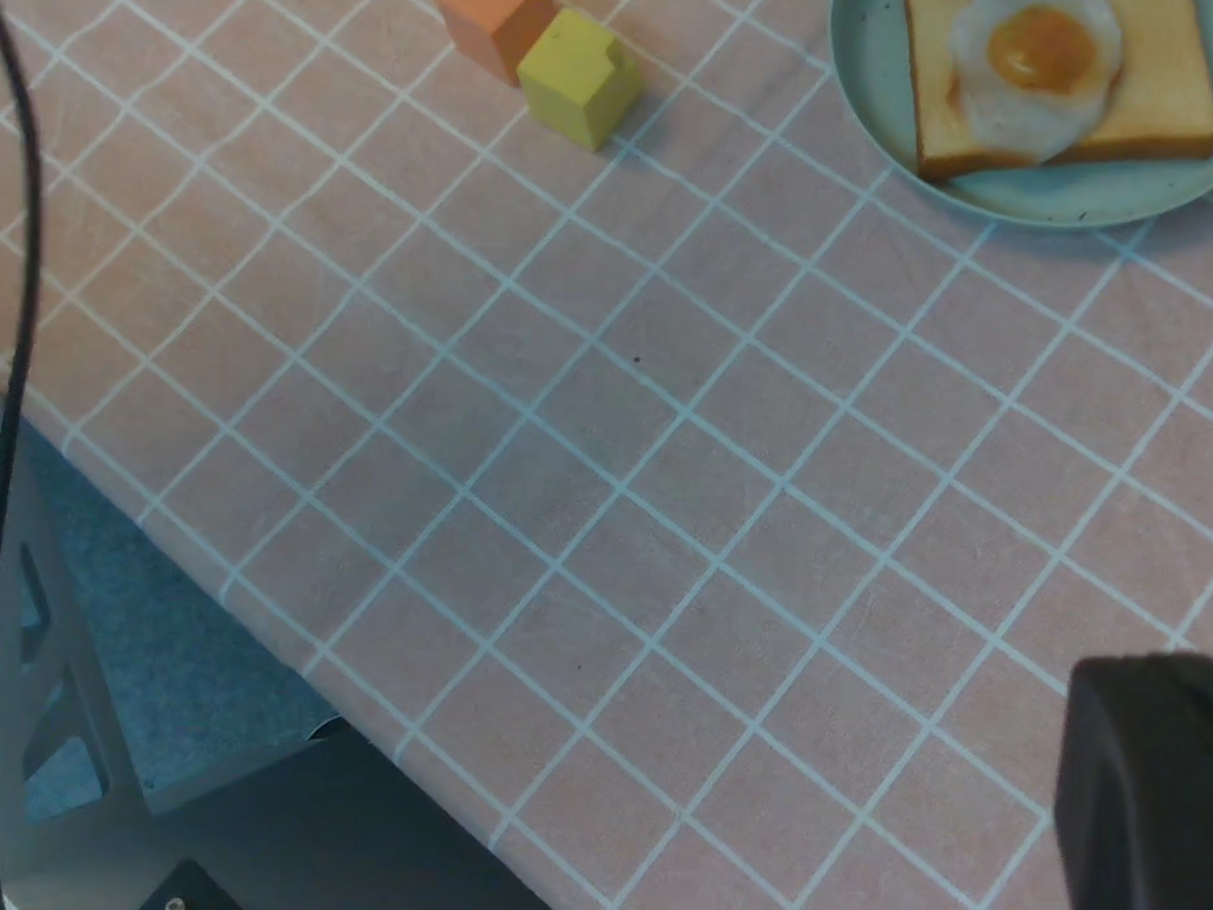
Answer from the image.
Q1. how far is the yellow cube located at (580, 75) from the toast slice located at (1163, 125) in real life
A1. 23.1 cm

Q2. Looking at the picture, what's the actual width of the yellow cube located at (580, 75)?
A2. 4.6 cm

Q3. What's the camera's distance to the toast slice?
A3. 46.5 cm

